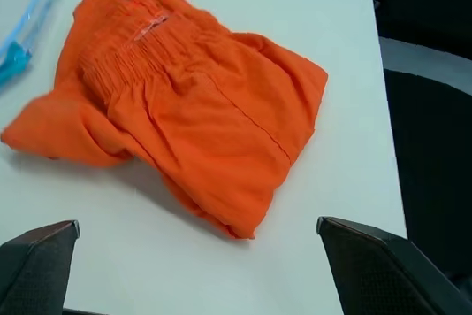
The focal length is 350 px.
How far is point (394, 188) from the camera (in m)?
0.274
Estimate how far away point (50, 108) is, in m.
0.241
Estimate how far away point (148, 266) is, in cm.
23.0
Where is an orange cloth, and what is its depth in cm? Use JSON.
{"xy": [213, 104], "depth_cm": 25.0}
